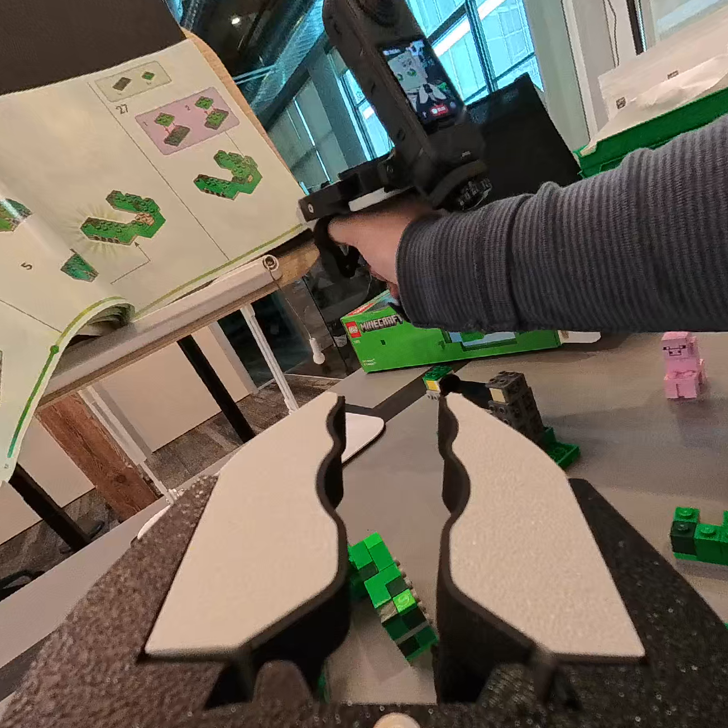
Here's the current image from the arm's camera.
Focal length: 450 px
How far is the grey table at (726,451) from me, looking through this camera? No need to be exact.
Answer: 20 cm
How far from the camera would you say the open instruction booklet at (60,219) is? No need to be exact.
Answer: 35 cm
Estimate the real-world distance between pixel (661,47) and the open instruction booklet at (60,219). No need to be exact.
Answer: 64 cm
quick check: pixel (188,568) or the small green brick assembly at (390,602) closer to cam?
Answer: Pixel (188,568)
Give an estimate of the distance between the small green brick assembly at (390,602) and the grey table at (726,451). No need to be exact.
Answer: 18 cm
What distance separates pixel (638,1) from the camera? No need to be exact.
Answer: 360 cm
